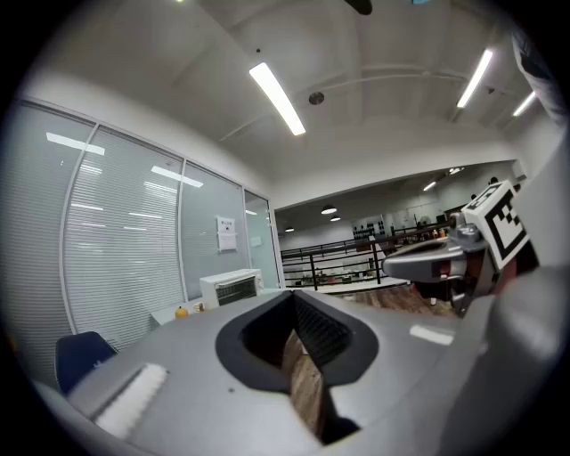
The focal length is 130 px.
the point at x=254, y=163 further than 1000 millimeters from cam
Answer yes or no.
yes
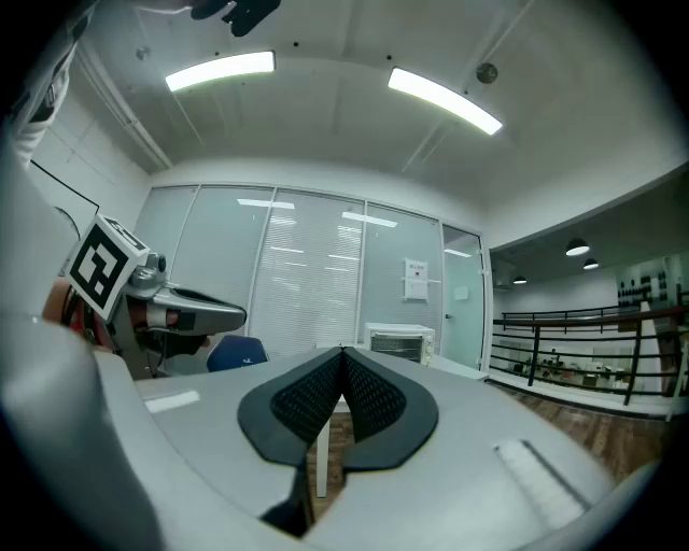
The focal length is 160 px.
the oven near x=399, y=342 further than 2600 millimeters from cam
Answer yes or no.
no
